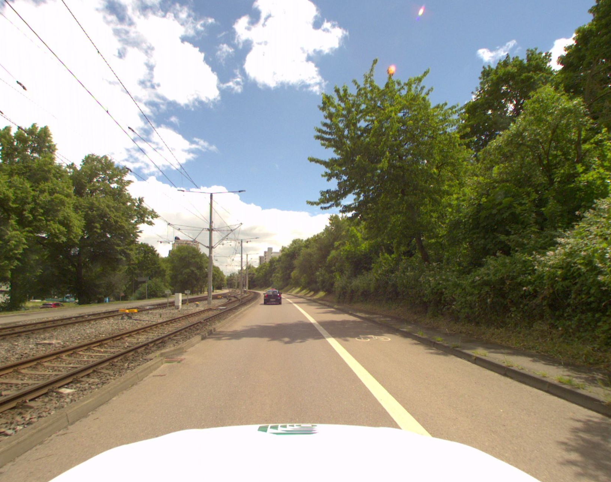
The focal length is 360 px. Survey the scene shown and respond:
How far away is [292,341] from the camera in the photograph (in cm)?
1028

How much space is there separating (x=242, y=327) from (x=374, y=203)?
307 inches

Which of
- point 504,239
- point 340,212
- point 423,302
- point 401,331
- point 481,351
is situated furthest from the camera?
point 340,212

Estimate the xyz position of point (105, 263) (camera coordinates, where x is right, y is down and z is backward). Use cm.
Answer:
(-1950, 223, -3429)

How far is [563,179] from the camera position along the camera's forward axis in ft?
38.1

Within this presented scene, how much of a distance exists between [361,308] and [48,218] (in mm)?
21248

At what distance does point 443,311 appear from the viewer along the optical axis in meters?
13.0

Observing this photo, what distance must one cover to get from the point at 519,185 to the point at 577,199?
171 centimetres

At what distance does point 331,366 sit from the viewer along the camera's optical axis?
270 inches

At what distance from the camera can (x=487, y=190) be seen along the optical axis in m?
12.4

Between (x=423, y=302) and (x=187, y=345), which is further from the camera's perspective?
(x=423, y=302)

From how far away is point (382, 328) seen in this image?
13.4 meters

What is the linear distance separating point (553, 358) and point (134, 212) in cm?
3776

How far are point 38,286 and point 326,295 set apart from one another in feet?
103

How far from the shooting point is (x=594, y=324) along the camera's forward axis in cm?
735

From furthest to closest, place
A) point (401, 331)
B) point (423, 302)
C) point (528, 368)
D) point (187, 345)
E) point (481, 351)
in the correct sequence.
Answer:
point (423, 302)
point (401, 331)
point (187, 345)
point (481, 351)
point (528, 368)

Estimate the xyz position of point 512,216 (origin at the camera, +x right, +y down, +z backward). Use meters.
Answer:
(6.20, -0.65, -11.62)

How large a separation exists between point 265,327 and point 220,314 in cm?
796

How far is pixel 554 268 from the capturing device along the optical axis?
8061 millimetres

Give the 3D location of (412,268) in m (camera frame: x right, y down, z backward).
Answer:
(5.23, 1.40, -18.31)

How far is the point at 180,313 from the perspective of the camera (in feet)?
67.4

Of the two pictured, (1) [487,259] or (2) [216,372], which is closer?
(2) [216,372]

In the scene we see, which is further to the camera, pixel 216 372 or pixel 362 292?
pixel 362 292
